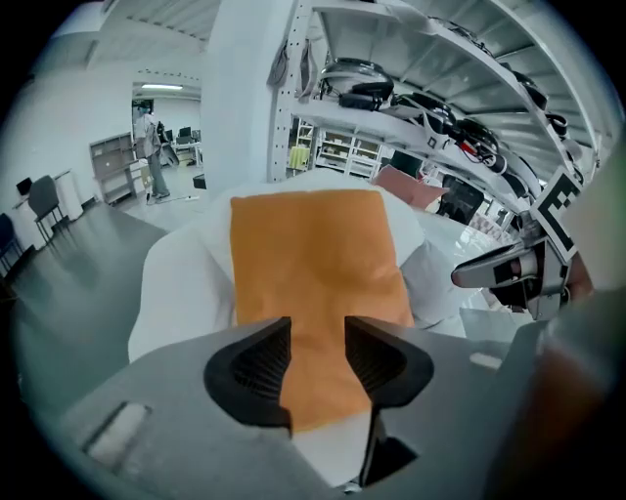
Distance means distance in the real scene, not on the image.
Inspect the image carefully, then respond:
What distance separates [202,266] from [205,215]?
0.464 feet

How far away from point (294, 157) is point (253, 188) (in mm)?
3801

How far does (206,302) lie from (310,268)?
0.22m

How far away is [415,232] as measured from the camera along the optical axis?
0.41 metres

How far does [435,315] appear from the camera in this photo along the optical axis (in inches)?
12.68

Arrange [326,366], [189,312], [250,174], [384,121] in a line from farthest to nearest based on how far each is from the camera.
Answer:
[250,174] > [384,121] > [189,312] > [326,366]

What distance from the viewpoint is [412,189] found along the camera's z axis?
37.16 inches

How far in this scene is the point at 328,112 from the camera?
34.8 centimetres

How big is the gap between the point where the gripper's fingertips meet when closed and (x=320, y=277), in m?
0.14

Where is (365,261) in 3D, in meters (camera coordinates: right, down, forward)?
(0.097, 0.028, 0.275)

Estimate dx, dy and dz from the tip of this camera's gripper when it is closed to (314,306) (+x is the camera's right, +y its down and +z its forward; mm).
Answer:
(-8, 44, 120)

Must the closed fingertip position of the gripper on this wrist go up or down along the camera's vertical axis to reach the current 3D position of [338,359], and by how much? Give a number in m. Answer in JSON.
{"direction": "down", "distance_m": 0.127}

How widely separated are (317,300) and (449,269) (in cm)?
40.1

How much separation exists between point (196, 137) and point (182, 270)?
17.098ft

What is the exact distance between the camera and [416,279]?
1.212 ft

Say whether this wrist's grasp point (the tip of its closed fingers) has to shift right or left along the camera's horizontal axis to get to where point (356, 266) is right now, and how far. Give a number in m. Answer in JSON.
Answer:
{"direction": "right", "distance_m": 0.070}

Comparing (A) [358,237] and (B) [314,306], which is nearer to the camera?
(B) [314,306]

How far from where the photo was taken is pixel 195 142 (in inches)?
120.00

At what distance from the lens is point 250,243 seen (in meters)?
0.28

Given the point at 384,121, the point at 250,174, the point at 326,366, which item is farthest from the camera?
the point at 250,174

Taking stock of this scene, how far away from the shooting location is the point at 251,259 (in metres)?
0.26

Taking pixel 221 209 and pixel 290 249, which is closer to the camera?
pixel 290 249

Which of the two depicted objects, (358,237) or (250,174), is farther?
(250,174)

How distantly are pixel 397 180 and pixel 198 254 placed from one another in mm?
1199

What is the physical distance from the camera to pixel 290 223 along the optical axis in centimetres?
29.0

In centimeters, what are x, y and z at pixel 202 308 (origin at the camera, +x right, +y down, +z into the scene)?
(-22.0, 12.2, 23.9)

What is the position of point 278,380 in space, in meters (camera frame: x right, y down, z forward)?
(-0.024, 0.090, 0.077)
